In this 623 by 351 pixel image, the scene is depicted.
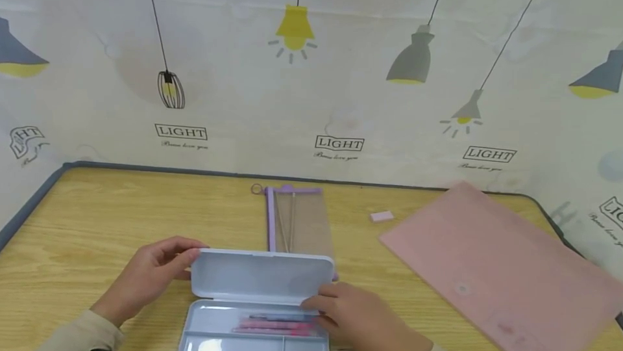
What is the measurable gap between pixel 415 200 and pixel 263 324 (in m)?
0.401

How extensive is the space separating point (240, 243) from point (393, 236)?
0.907 feet

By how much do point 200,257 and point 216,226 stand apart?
14.9 cm

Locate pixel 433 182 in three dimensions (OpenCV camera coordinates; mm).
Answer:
(252, 18, 698)

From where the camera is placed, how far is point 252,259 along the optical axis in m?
0.438

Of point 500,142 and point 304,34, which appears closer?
point 304,34

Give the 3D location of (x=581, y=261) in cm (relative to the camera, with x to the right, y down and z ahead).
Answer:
(45.0, 16.1, 56.6)

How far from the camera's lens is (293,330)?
43.8 centimetres

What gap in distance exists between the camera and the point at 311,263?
1.470 ft

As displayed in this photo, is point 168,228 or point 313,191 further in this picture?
point 313,191

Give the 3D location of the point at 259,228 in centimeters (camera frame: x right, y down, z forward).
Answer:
(-9.5, 10.7, 57.8)

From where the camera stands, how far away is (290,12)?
1.497 ft

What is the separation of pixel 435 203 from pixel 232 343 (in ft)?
1.540

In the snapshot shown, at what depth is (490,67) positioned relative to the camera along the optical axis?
21.34 inches

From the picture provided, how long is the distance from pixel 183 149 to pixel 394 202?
0.434 m

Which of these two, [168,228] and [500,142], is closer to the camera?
[168,228]

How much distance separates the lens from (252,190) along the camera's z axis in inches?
25.58

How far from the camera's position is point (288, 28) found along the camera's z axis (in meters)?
0.473

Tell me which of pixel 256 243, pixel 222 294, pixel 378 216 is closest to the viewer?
pixel 222 294

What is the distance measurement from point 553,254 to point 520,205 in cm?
14.4

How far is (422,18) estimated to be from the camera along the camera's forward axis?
48.8 centimetres

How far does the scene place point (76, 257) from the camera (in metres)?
0.492

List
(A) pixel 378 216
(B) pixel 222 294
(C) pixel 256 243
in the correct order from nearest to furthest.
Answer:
(B) pixel 222 294, (C) pixel 256 243, (A) pixel 378 216
